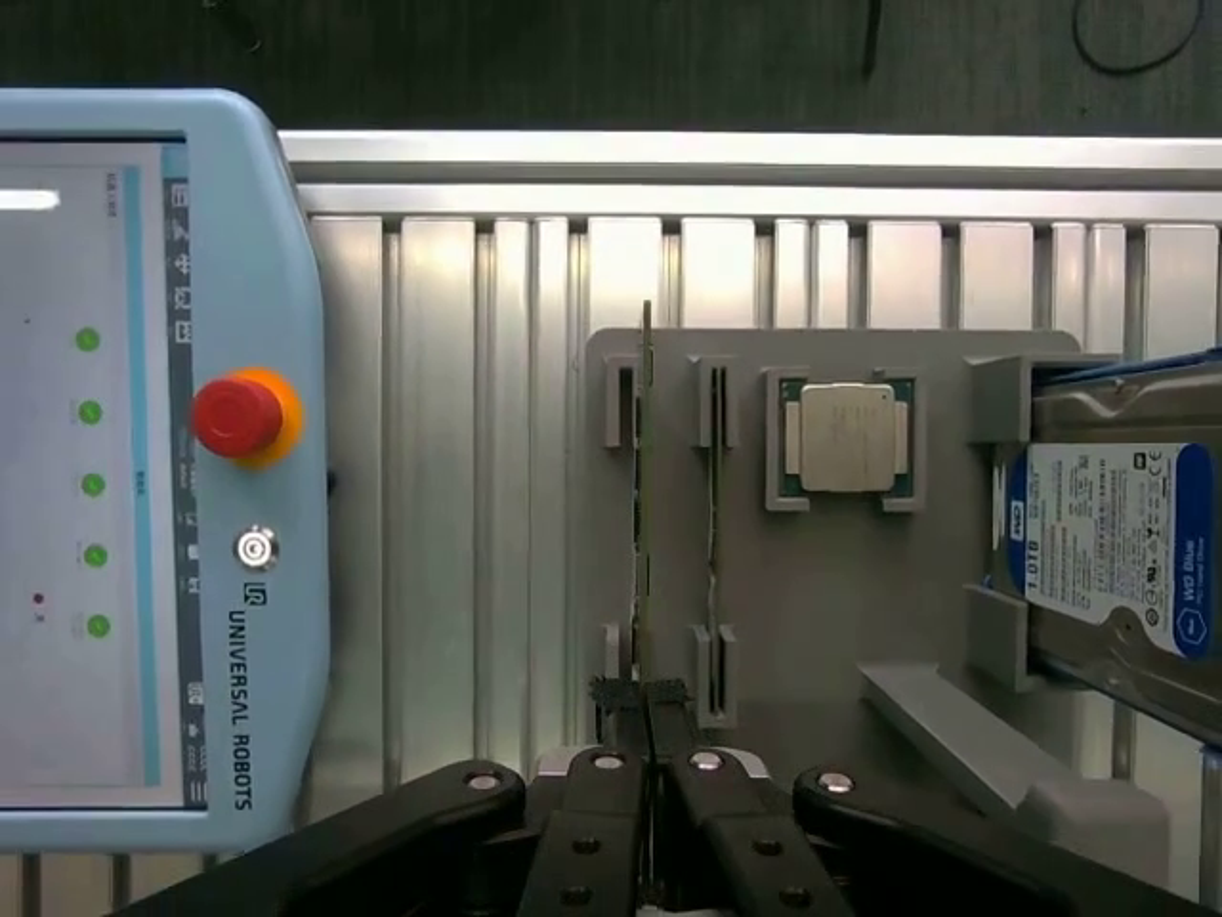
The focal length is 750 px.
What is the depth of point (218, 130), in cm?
27.8
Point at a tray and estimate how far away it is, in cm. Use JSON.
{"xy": [841, 610], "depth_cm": 31.5}
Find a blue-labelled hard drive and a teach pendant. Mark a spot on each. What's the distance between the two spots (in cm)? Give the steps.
Blue-labelled hard drive: pixel (1117, 554), depth ~ 23.2 cm
Teach pendant: pixel (287, 287), depth ~ 28.1 cm
Gap in the image plane ~ 29.5 cm
Depth gap = 28.1 - 23.2 = 4.9 cm
Distance = sqrt(gap in the image plane**2 + depth gap**2) = sqrt(29.5**2 + 4.9**2) = 29.9 cm
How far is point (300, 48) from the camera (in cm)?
115.5
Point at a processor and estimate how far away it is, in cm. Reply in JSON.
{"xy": [852, 436], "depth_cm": 30.0}
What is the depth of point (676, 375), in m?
0.314
